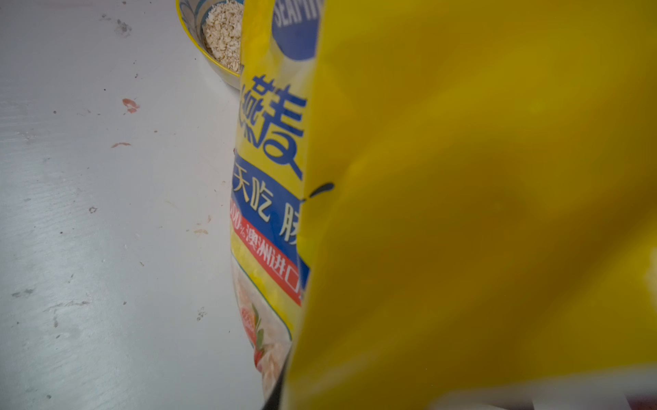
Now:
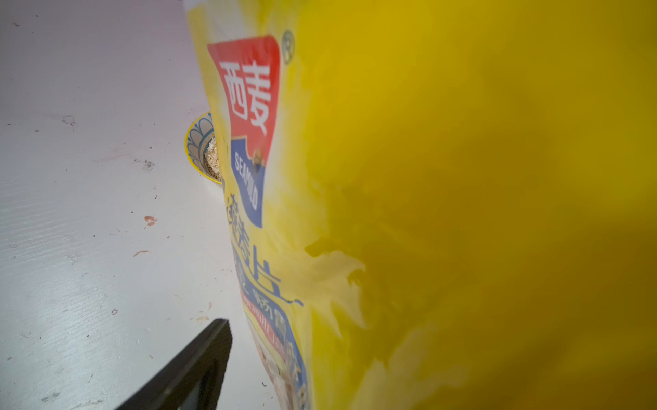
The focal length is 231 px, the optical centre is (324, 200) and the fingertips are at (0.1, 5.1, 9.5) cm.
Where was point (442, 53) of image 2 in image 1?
out of view
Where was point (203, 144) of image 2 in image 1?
[201, 10]
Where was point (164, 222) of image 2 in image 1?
[149, 111]
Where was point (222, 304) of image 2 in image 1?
[223, 219]
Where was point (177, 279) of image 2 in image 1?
[169, 184]
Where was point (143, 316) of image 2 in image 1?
[129, 220]
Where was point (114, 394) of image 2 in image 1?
[102, 298]
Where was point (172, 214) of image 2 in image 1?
[160, 103]
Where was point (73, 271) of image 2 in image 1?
[31, 153]
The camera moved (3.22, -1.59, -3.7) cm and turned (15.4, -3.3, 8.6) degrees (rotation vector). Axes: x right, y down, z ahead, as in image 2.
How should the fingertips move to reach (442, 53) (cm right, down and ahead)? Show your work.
Same point in image 1: out of view, so can't triangulate
Depth: about 5.9 cm
Right of the camera: about 3.1 cm
Down from the camera: about -3.5 cm
Offset = (right, down, depth) - fingertips = (3.1, -3.5, 5.9) - (0.1, 5.1, 9.5) = (3.0, -8.6, -3.6) cm
Between the fingers? no
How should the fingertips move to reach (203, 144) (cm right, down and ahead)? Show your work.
Same point in image 1: (201, 10)
Lens distortion: small, but non-square pixels can throw off triangulation
Depth: about 27.7 cm
Right of the camera: about -14.6 cm
Down from the camera: about -6.4 cm
Offset = (right, down, depth) - fingertips = (-14.6, -6.4, 27.7) - (0.1, 5.1, 9.5) = (-14.7, -11.5, 18.2) cm
Between the fingers? no
